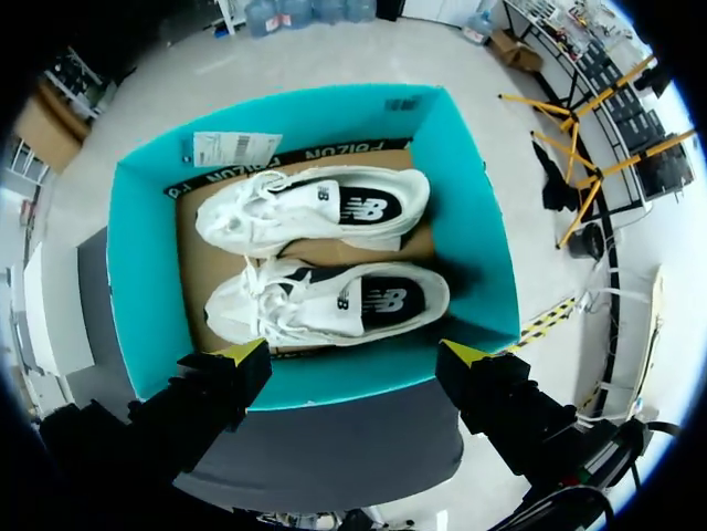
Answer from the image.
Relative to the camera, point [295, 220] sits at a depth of 21.6 cm.
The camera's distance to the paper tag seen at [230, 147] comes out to 23.2 cm.
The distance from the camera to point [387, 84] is 18.7 cm.
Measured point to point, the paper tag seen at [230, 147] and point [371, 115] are 17.5 cm apart.
